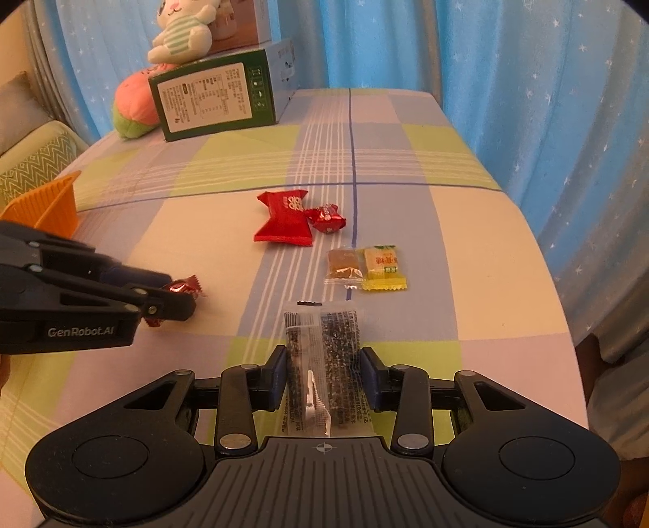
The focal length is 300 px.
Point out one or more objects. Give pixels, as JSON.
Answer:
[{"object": "clear sesame packet", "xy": [324, 365]}]

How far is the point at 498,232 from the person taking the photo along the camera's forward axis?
0.24 meters

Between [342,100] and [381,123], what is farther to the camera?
[342,100]

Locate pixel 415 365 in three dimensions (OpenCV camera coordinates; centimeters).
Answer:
(5.6, 5.1, 17.5)

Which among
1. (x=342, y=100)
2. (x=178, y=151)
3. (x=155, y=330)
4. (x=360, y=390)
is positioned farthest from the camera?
(x=342, y=100)

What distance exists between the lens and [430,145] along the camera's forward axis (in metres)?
0.35

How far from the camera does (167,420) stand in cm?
6.0

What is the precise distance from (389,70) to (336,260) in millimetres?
620

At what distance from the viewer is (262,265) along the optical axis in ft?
0.78

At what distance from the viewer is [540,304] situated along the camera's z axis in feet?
0.63

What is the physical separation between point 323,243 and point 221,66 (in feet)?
1.09

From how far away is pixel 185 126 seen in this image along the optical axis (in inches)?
16.38

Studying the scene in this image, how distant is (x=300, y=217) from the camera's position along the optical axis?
0.25m

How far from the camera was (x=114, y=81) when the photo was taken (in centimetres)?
79.2

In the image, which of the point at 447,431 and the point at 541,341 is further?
the point at 541,341

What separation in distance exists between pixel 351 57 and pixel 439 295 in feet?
2.19

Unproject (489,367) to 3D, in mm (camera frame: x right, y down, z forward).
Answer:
(105, 54, 167)

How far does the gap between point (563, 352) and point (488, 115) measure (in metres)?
0.64
